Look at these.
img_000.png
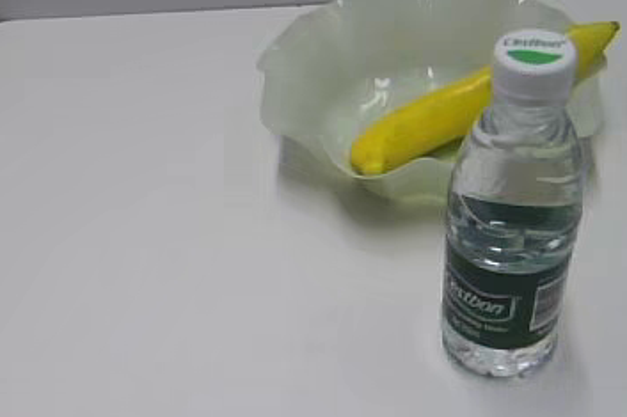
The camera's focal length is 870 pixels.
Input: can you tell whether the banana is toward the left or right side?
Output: Right
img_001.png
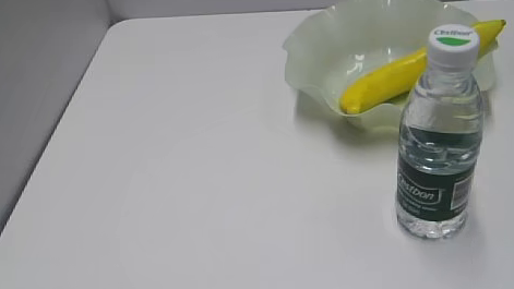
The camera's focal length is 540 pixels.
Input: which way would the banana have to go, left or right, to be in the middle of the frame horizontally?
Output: Left
